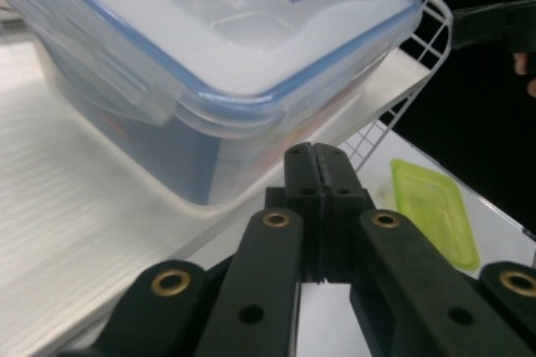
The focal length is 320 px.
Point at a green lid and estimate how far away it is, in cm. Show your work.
Location: (429, 201)
Endpoints: (391, 161), (476, 245)
Size in the image = √((476 − 391)² + (245 − 161)²) = 120 px
Real size ≈ 14.9 cm
Distance = focal length × real size ÷ size in the image = 320 × 14.9 ÷ 120 = 39.7 cm
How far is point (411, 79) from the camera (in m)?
0.285
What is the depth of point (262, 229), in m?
0.072
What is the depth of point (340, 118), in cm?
21.5
